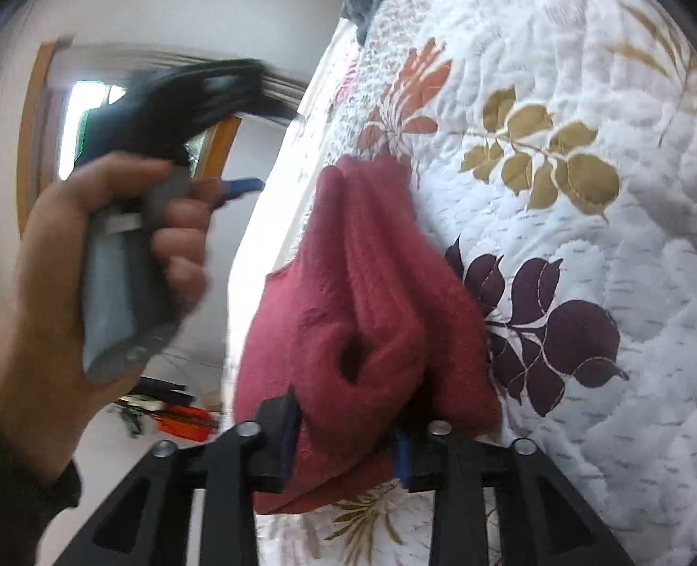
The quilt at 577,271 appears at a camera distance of 73 millimeters.
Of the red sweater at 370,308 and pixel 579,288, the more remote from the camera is the red sweater at 370,308.
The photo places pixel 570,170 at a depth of 80 millimeters.
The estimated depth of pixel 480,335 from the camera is 90 millimeters.
